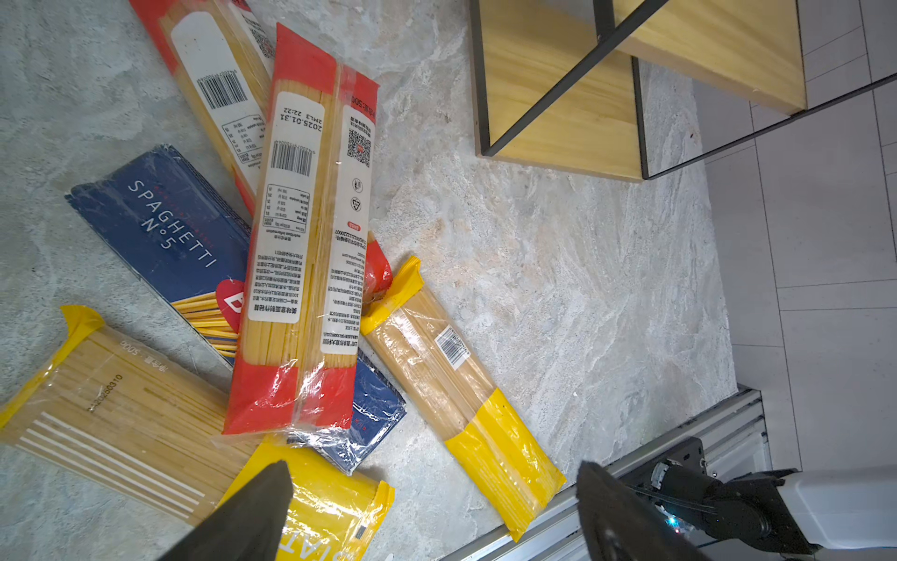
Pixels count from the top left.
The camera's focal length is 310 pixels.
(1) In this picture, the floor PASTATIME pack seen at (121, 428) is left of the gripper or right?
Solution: Going by the photo, left.
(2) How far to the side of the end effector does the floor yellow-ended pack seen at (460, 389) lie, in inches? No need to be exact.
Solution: Approximately 1 inch right.
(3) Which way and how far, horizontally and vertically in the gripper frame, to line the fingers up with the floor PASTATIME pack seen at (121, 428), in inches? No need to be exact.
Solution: Move the gripper 8 inches to the left and 3 inches down.
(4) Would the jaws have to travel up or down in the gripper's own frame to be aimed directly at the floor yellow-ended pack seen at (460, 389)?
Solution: Shift down.
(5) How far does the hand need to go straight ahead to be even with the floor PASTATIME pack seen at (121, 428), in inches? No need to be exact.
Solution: About 3 inches, forward only.
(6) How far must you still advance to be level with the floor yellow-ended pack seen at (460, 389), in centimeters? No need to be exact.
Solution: 18 centimeters in the pointing direction.
